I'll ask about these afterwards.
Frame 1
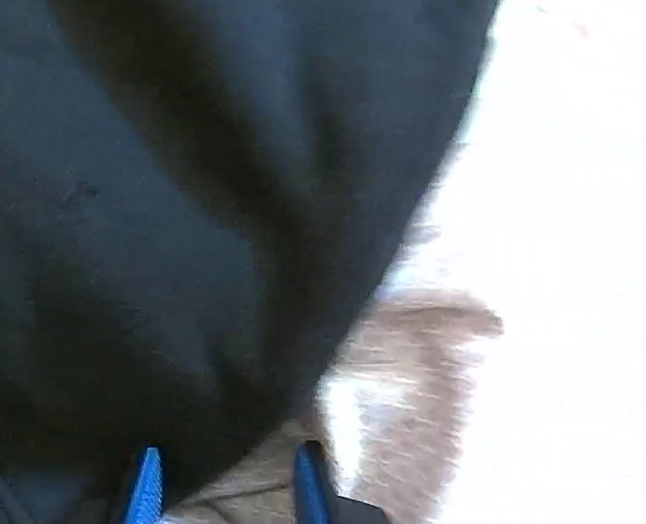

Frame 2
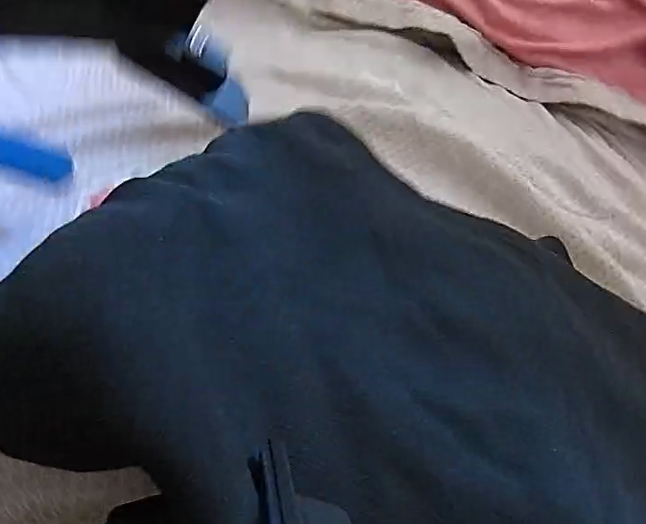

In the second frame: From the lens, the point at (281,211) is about 20.1 cm away.
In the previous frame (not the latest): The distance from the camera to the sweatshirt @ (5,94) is 8.8 cm.
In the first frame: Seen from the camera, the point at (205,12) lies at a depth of 9.5 cm.
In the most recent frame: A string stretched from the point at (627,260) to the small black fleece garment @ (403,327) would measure 20.4 cm.
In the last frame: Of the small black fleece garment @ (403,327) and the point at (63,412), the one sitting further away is the small black fleece garment @ (403,327).
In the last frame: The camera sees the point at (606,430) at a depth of 17.9 cm.
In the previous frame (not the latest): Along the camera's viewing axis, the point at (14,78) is 8.9 cm out.
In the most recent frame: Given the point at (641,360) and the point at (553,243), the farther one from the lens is the point at (553,243).
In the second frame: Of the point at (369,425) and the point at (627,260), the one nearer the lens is the point at (369,425).
